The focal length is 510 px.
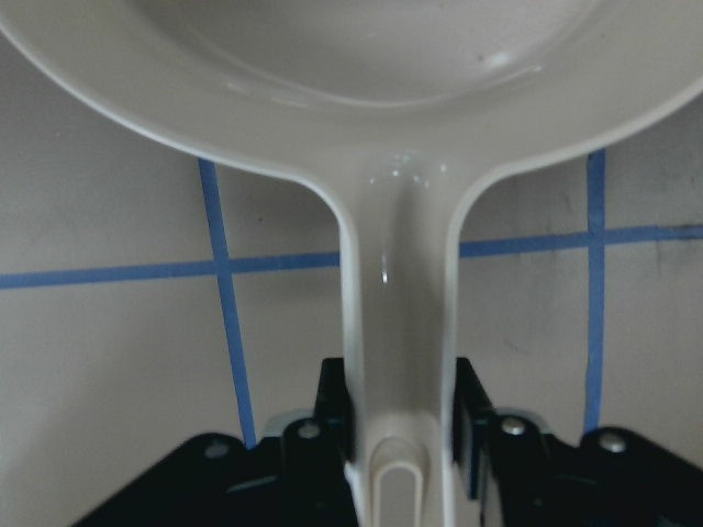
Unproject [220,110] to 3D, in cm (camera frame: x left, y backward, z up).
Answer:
(4.8, -17.4, 5.2)

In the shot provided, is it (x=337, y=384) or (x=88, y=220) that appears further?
(x=88, y=220)

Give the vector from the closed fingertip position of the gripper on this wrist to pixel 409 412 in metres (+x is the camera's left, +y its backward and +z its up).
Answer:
(-0.003, 0.001, -0.007)

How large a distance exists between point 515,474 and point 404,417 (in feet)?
0.226

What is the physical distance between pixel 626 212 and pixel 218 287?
0.863 feet

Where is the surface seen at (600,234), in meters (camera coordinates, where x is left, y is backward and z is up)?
(-0.149, -0.319, 0.018)

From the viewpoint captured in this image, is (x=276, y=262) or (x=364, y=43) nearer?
(x=364, y=43)

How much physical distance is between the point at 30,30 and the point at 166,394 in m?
0.275

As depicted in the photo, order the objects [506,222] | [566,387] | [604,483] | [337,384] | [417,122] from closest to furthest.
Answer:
[604,483] < [337,384] < [417,122] < [506,222] < [566,387]

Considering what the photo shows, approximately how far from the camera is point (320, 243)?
1.079 ft

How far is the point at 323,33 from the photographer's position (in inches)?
7.75

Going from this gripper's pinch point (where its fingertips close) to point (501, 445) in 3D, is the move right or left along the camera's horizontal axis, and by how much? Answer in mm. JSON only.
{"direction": "right", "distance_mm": 17}

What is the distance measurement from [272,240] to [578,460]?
25.2 centimetres

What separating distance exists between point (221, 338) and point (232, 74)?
20.3 centimetres

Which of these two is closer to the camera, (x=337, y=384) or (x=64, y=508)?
(x=337, y=384)

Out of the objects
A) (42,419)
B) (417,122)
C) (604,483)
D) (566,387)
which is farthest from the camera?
(42,419)

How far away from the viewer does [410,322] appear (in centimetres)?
15.9

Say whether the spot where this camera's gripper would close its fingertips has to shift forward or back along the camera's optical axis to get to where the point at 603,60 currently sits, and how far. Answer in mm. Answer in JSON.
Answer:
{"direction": "forward", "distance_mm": 19}

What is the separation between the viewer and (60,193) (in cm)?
32.8

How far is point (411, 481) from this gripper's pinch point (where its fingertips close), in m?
0.030

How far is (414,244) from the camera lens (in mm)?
159

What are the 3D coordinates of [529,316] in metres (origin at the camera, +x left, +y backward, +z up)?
(-0.110, -0.334, -0.035)

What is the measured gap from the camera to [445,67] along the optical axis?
8.01 inches

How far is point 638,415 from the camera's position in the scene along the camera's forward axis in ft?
1.142

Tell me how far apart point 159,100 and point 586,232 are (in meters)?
0.260

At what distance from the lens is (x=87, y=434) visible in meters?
0.371

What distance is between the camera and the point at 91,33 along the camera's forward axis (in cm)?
15.8
